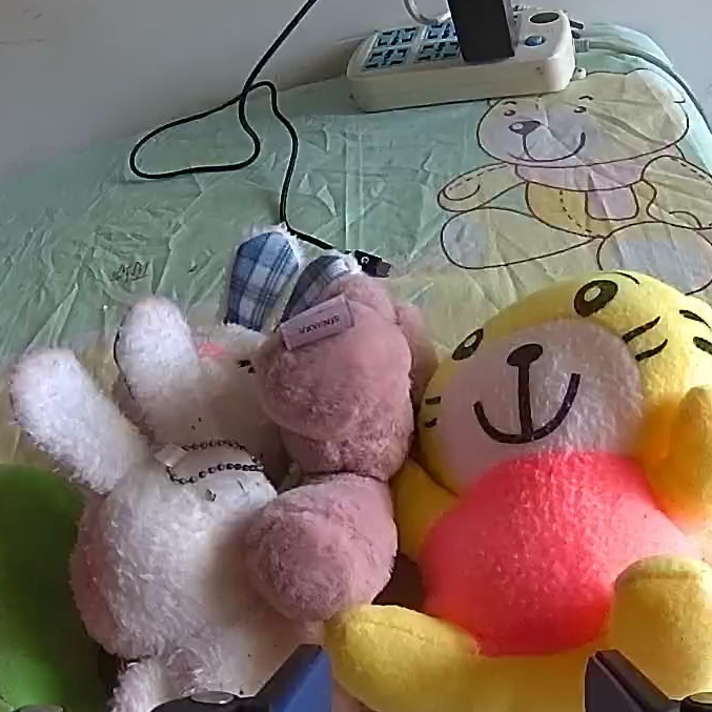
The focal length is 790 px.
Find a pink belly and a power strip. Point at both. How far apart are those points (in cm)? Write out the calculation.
Pink belly: at (525, 557), depth ≈ 23.6 cm
Power strip: at (414, 64), depth ≈ 52.5 cm
Offset in the image plane ≈ 32.9 cm
Depth offset = 52.5 − 23.6 = 28.9 cm
Distance = √(offset in the image plane² + depth offset²) = √(32.9² + 28.9²) = 43.8 cm
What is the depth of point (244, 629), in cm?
24.0
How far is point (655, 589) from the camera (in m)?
0.195
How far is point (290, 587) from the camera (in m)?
0.223
